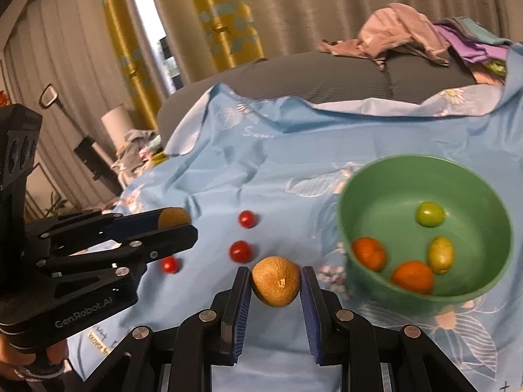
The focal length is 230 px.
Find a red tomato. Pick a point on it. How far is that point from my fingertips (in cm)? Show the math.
Where the fingertips would meet: at (278, 276), depth ≈ 12.9 cm
Red tomato: at (241, 252), depth ≈ 29.6 cm
Forward = object depth − fingertip depth = 29.6 − 12.9 = 16.7 cm
Right of the fingertips ≈ -4.8 cm
Down from the fingertips ≈ 1.3 cm
Distance = √(forward² + right² + down²) = √(16.7² + (-4.8)² + 1.3²) = 17.4 cm
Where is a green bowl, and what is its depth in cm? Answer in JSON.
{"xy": [380, 200], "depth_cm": 28.9}
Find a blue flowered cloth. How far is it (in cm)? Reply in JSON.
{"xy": [282, 159], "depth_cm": 47.7}
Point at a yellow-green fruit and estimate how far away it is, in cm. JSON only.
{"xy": [441, 252], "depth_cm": 19.9}
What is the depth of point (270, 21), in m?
0.73
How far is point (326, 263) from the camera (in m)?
0.24
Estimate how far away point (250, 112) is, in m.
0.59
